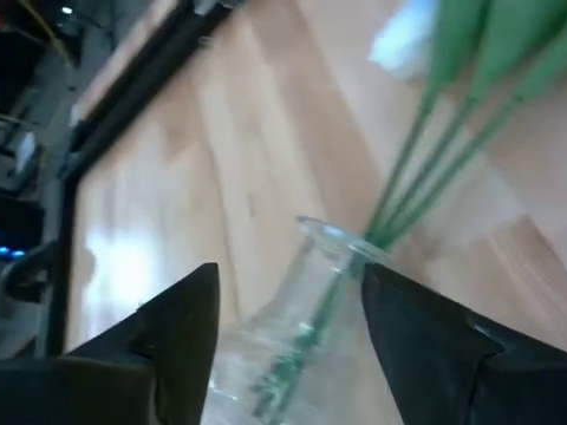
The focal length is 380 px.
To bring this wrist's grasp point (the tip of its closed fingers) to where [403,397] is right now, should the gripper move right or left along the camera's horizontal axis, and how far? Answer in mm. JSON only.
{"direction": "right", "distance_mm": 24}

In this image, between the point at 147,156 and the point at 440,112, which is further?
the point at 147,156

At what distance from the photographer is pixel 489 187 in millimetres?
166

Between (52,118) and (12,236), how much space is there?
137.7 cm

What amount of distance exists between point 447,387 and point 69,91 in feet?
13.648

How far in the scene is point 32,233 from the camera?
2.850 metres

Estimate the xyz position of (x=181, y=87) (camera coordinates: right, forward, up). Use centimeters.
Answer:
(-10.2, 37.5, 12.4)

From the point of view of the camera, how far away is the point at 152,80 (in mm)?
393

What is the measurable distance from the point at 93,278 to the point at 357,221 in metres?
0.298

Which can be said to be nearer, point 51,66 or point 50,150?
point 50,150

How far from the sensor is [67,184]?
0.474 meters

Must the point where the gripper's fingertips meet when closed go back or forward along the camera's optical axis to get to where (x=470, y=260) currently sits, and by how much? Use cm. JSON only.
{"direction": "forward", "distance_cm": 5.2}

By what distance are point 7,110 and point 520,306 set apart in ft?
15.893

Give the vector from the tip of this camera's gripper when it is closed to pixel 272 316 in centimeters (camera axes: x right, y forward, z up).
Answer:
(-0.9, 10.7, -3.9)

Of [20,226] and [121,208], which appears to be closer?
[121,208]

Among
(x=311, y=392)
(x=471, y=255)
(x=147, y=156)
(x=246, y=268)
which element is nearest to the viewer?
(x=471, y=255)

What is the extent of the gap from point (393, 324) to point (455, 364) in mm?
21

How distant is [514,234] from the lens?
0.507 feet

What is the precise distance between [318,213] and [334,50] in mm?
111

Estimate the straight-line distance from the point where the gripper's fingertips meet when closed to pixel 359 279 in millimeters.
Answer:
89

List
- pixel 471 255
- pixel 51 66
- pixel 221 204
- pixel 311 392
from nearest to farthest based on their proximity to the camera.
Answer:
pixel 471 255 → pixel 311 392 → pixel 221 204 → pixel 51 66

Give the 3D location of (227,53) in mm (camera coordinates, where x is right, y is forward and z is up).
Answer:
(-50, 337, 141)

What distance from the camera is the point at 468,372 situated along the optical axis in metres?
0.063

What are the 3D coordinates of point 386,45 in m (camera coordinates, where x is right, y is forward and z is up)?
(0.054, 0.208, 0.089)

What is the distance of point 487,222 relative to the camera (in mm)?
162

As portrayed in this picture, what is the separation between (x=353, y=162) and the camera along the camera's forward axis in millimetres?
214

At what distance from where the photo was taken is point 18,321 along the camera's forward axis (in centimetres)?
262.3
